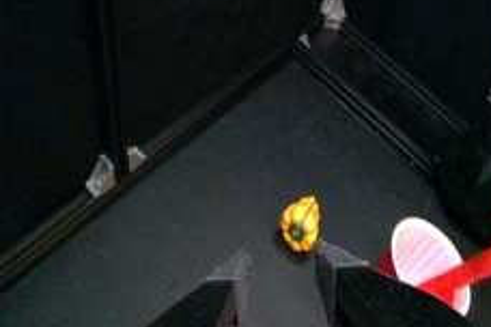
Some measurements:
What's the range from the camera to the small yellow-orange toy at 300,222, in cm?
The small yellow-orange toy at 300,222 is at a depth of 45.6 cm.

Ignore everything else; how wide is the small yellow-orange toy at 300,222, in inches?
The small yellow-orange toy at 300,222 has a width of 2.0 in.

